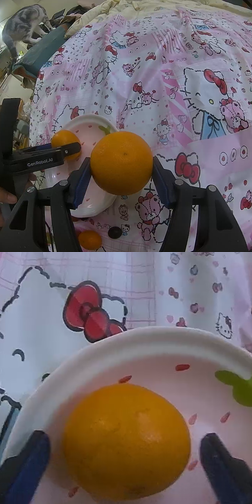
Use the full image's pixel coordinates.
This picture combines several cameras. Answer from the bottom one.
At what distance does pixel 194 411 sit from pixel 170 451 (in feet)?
0.204

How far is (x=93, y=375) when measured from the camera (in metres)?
0.128

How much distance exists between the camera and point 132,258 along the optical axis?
161 millimetres

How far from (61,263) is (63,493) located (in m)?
0.153

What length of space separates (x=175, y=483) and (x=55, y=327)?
128mm

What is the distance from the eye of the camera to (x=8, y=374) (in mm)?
127

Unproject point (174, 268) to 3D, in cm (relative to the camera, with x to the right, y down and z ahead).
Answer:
(3.7, -8.3, 16.3)

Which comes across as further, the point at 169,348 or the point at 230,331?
the point at 230,331

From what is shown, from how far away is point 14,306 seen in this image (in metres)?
0.136

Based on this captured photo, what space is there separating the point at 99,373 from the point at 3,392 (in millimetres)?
58

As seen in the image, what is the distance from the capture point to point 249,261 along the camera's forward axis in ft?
0.598

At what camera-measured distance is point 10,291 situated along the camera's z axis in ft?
0.445

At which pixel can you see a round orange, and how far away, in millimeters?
(126, 442), 89 millimeters

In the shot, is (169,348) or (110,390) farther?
(169,348)

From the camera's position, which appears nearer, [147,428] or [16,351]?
[147,428]

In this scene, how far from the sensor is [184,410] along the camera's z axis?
149mm

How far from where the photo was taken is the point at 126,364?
135 mm

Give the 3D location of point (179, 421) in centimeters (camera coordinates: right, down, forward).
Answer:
(2.4, 2.0, 10.1)
